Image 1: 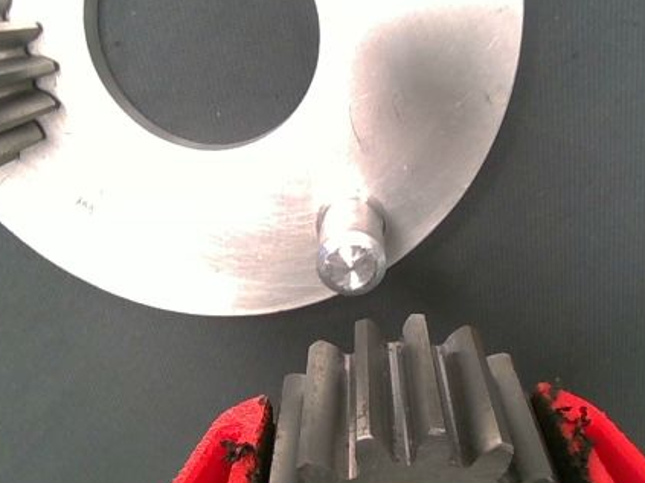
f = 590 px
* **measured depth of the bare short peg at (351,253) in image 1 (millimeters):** 119
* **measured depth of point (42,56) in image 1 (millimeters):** 127
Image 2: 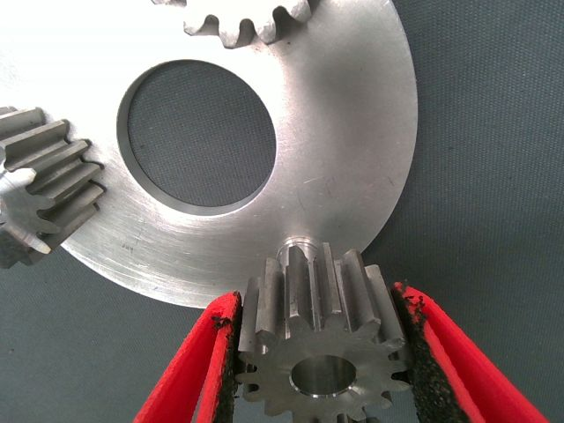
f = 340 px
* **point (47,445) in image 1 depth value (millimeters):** 182
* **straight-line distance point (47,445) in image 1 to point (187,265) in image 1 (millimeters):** 84
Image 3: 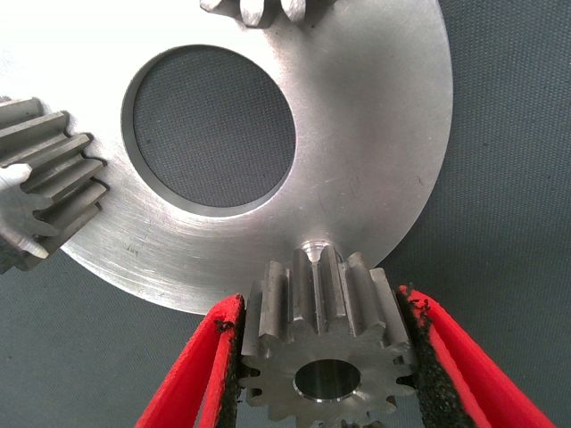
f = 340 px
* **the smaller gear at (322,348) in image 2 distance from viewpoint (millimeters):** 76
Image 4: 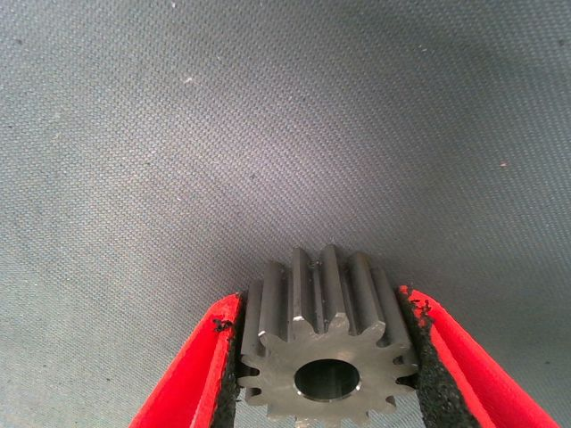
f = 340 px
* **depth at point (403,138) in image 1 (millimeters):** 133
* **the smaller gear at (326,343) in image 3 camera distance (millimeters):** 73
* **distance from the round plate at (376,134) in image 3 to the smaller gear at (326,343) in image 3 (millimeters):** 58
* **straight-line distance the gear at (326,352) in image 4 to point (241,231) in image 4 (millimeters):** 35
